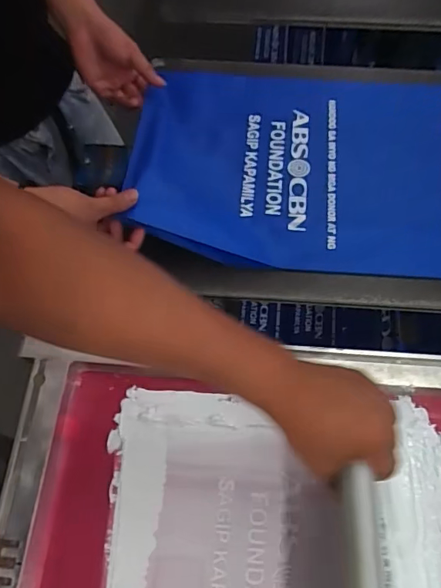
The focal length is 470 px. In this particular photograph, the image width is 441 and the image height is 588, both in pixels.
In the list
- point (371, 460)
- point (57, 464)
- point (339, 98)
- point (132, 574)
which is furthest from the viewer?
point (339, 98)

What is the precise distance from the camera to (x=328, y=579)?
1.370ft

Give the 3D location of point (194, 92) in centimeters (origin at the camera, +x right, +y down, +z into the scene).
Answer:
(-3.4, -27.7, 68.6)

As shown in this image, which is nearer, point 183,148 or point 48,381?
point 48,381

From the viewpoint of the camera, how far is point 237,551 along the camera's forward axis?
43.9cm

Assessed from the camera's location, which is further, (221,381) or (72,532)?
(72,532)

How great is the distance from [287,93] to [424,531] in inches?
23.53

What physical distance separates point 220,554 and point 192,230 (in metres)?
0.355

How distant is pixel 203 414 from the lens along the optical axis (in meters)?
0.502

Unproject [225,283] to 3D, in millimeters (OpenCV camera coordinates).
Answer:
(7, -10, 573)

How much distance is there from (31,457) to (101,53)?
0.548 m

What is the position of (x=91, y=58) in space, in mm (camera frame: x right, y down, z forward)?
(-180, -327, 708)

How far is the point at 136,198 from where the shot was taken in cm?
54.2

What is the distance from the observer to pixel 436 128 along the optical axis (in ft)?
2.184

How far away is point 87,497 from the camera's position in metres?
0.466

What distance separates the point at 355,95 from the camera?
0.701 metres

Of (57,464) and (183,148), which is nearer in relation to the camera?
(57,464)

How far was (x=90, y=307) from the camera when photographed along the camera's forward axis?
0.984ft

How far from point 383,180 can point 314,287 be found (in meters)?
0.197

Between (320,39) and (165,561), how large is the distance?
200.9 cm

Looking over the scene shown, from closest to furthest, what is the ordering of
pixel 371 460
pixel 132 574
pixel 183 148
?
pixel 371 460 → pixel 132 574 → pixel 183 148

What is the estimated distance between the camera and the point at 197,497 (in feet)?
1.524

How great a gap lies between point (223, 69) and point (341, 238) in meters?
0.343
